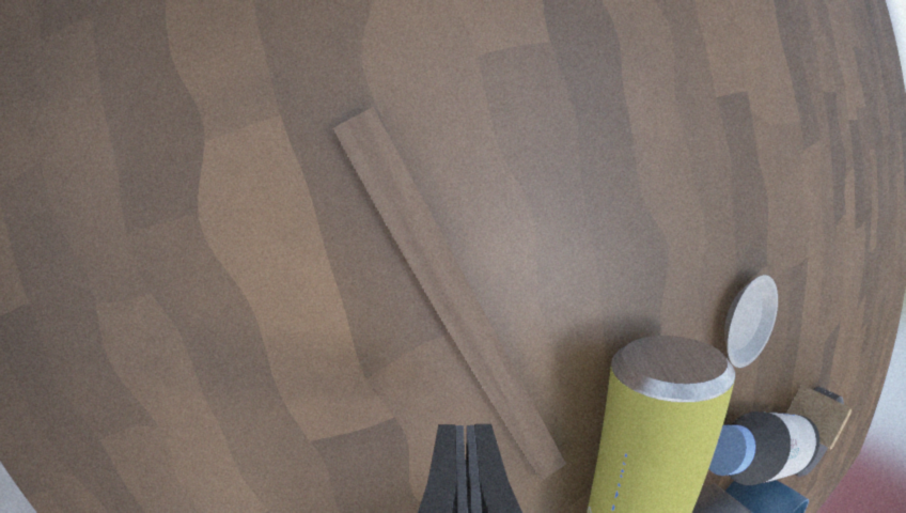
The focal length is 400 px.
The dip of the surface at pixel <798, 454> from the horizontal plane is 13°.
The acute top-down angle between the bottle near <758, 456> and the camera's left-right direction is 21°.
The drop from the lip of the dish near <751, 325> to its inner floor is 7 millimeters.
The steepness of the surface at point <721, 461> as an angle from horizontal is 90°.
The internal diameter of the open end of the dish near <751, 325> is 50 millimeters.
